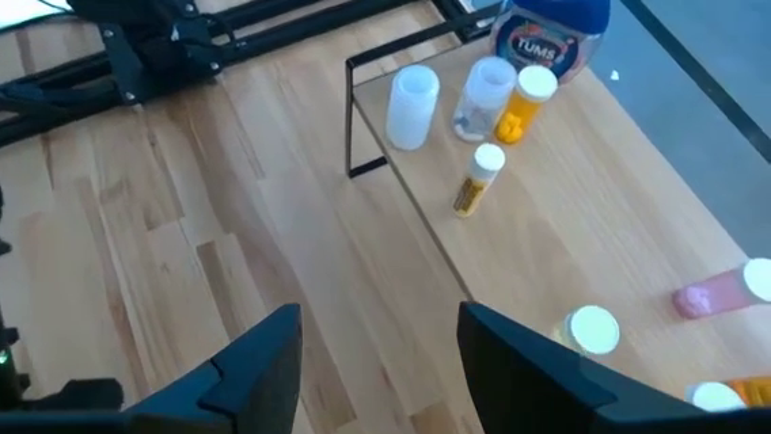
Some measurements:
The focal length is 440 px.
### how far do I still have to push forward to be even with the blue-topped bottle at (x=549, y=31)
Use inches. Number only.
10

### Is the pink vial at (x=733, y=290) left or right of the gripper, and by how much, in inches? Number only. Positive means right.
9

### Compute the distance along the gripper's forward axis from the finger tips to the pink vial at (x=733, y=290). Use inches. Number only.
5

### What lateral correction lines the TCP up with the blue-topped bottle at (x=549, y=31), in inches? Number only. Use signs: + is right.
5

